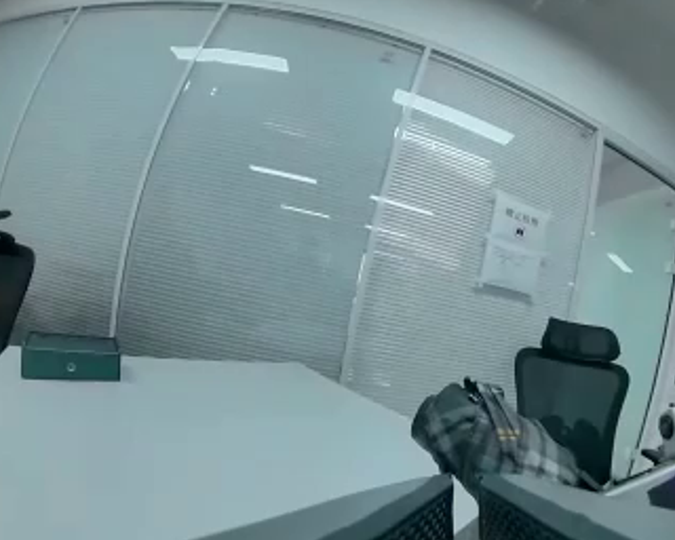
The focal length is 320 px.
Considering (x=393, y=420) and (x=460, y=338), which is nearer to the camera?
(x=393, y=420)

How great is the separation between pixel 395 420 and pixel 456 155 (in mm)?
1222

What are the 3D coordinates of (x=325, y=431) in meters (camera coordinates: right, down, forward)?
(-0.043, 0.355, 0.678)

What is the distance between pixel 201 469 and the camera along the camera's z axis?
46.8 cm

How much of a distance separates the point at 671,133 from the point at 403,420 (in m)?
2.621

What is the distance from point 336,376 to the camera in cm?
137.1

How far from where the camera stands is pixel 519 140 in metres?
1.420

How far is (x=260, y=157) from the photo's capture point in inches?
57.57

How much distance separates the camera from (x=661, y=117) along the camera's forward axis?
1400 mm

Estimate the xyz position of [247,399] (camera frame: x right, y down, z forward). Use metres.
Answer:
(-0.242, 0.319, 0.809)

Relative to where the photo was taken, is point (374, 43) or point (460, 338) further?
point (374, 43)

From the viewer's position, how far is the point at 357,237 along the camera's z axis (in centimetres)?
141.4

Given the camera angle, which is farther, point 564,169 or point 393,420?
point 564,169

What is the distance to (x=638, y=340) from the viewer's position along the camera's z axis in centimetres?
134.0

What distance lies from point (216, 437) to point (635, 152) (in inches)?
96.25

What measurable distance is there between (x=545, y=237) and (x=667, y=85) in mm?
1803

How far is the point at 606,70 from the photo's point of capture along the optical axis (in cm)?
143.5

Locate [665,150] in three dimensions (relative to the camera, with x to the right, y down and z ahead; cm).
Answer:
(210.2, -96.4, 139.0)

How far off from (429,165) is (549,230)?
0.696 meters

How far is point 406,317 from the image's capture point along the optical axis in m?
1.377

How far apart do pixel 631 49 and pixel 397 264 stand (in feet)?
7.546
